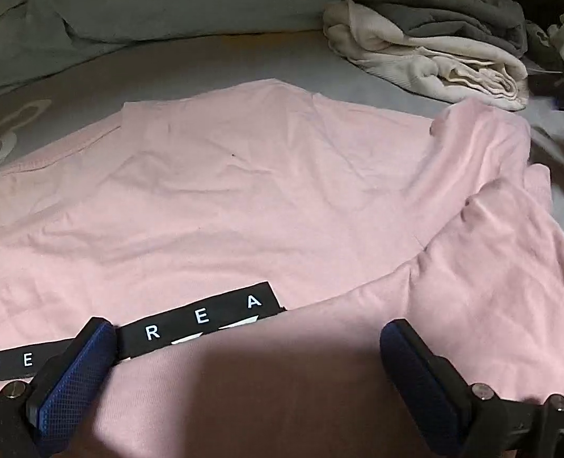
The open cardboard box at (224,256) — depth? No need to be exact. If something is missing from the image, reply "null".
null
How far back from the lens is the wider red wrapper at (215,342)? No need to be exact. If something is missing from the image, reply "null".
null
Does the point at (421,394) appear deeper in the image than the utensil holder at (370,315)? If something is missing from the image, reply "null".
null
Point to the pink T-shirt, then give the depth in millimeters. If something is missing from the image, reply "null".
(226,203), 146 millimetres
Find a grey bed sheet and give the pixel. If something is missing from the image, reply "null".
(163,77)
